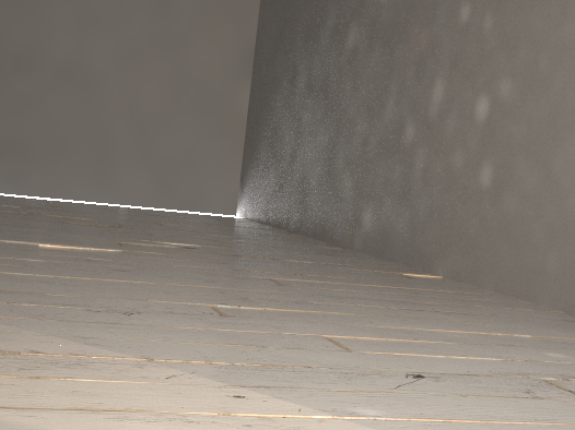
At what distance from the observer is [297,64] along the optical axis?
5.55 m

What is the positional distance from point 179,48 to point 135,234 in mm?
2554

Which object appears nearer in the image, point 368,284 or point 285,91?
point 368,284

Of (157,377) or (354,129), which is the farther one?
(354,129)

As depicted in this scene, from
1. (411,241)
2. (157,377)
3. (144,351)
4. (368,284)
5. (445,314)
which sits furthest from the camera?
(411,241)

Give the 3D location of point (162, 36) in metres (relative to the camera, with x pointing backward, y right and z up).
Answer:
(-6.28, -0.82, 1.17)

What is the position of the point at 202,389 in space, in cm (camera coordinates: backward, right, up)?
(-141, -12, -25)

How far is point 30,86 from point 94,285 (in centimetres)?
398

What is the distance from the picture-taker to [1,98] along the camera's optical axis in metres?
6.00

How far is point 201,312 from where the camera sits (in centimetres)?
214

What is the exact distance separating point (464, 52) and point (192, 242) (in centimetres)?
132

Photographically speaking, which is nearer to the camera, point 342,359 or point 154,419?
point 154,419

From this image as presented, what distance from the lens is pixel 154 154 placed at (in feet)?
20.8

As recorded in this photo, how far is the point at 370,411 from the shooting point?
139 centimetres

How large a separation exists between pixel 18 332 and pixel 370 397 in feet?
2.05

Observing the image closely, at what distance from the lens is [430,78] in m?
3.91

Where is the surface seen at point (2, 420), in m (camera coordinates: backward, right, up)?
(-1.14, -0.33, -0.24)

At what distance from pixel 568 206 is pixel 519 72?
1.85 feet

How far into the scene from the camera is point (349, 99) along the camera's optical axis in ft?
15.5

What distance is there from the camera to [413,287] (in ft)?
10.3

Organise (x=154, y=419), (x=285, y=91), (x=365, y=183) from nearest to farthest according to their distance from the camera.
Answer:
(x=154, y=419)
(x=365, y=183)
(x=285, y=91)

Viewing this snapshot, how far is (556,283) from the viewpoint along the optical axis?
9.76 feet

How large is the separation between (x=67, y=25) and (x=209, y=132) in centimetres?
115
